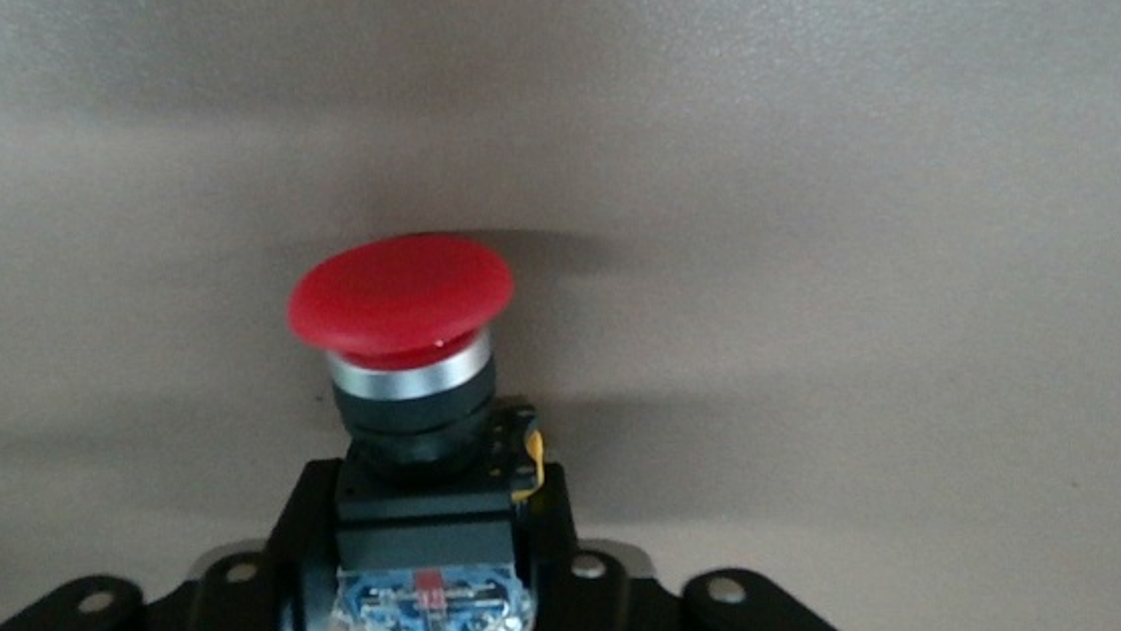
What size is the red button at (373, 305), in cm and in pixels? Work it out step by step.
Real size ≈ 3.9 cm
Opposite edges: (288, 315), (513, 290)
Size in pixels = √((513 - 288)² + (315 - 290)²) = 226 px
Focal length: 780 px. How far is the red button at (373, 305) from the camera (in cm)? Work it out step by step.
Distance from the camera = focal length · real size / size in pixels = 780 · 3.9 / 226 = 13.5 cm
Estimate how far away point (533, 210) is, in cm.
15.4
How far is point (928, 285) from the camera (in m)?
0.155
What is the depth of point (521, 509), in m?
0.139
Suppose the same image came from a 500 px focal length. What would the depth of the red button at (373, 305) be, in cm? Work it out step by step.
Distance from the camera = focal length · real size / size in pixels = 500 · 3.9 / 226 = 8.6 cm
